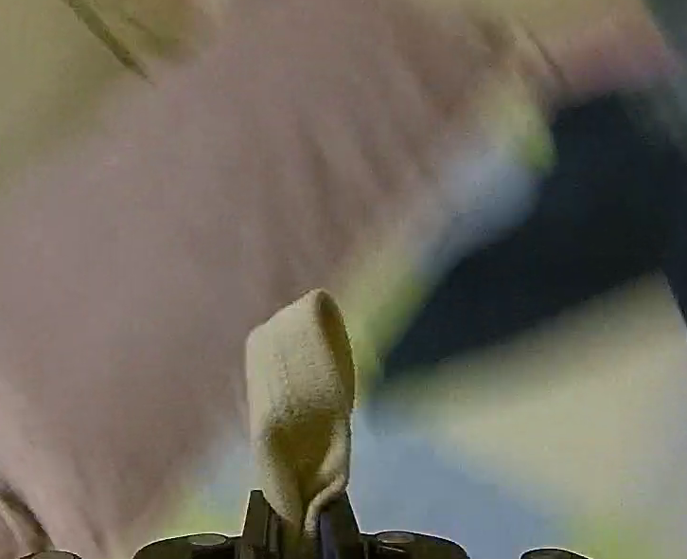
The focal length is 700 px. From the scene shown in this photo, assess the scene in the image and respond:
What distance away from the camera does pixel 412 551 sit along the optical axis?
0.096m

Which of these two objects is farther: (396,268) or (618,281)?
(396,268)

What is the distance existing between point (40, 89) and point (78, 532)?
182.1cm

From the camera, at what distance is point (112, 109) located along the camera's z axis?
86.4 cm

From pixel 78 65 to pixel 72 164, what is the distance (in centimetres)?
149.3

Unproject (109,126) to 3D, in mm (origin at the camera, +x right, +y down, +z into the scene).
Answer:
(-286, -193, 832)

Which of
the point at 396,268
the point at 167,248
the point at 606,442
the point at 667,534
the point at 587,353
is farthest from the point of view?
the point at 167,248

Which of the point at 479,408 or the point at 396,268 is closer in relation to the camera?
the point at 479,408

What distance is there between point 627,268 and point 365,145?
0.359 meters

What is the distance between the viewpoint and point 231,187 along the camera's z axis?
72.4cm

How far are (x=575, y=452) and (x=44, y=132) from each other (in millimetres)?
2112

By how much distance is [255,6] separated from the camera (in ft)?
2.778

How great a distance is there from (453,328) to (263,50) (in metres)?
0.457

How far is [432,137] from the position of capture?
0.720 m

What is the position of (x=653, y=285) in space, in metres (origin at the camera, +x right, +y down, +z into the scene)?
(0.190, 0.001, 0.405)

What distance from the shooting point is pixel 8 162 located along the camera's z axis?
2050 mm

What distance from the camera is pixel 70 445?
2.058 feet

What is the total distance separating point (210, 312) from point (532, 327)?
1.078 ft

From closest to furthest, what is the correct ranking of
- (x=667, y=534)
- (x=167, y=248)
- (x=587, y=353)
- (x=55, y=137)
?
(x=667, y=534)
(x=587, y=353)
(x=167, y=248)
(x=55, y=137)

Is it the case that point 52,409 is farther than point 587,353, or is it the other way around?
point 52,409

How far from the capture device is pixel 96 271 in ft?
2.334

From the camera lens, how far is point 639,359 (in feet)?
1.238

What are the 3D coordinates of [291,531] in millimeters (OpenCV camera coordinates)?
(-8, 41, 111)
